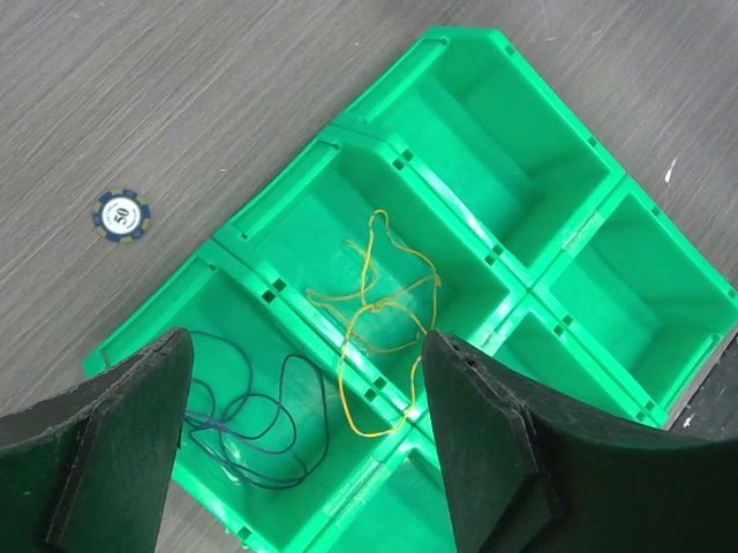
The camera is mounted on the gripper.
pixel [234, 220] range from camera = 33.7 centimeters
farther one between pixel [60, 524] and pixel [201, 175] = pixel [201, 175]
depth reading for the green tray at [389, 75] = 38.6 centimeters
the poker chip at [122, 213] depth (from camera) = 35.2 centimeters
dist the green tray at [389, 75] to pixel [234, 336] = 23.2 centimeters
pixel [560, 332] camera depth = 35.6 centimeters
